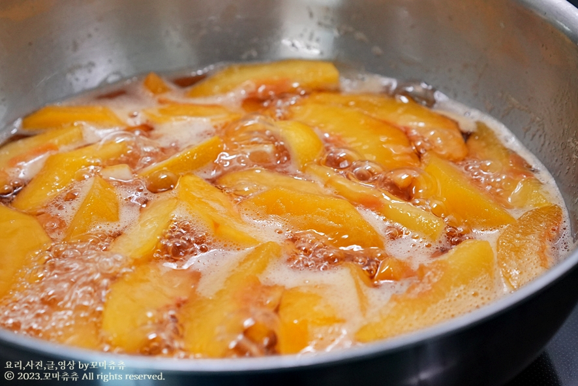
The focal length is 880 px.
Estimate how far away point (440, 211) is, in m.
0.304
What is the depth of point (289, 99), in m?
0.358
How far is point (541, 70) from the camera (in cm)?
33.0
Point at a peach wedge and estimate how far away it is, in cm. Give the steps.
Pixel: (269, 78)
Edge pixels: (187, 93), (338, 73)
Size in pixels = √((338 - 187)² + (93 - 73)²) = 152 px
True size ≈ 6.4 cm
Distance = focal length × true size / size in pixels = 880 × 6.4 / 152 = 37.1 cm
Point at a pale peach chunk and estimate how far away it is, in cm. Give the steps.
Pixel: (407, 119)
Edge pixels: (313, 94), (464, 144)
Size in pixels = √((464 - 313)² + (144 - 94)²) = 159 px
True size ≈ 6.2 cm
Distance = focal length × true size / size in pixels = 880 × 6.2 / 159 = 34.3 cm
